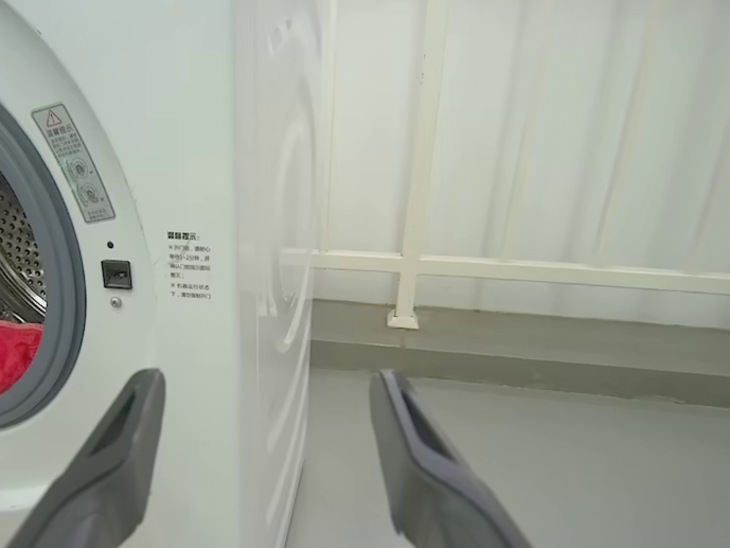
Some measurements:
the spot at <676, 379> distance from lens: 1.185 metres
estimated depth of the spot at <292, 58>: 0.447 metres
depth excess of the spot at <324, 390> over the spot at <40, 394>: 0.661 metres
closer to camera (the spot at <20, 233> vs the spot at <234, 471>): the spot at <234, 471>
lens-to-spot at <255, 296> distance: 0.380 metres
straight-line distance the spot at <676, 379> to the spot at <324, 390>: 0.714 metres
